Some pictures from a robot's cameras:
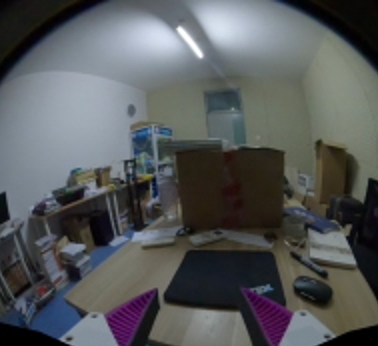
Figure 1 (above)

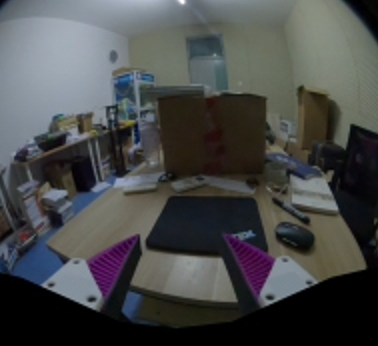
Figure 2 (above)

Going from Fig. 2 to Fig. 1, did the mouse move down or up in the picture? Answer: down
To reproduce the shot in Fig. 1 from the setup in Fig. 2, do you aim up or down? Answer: up
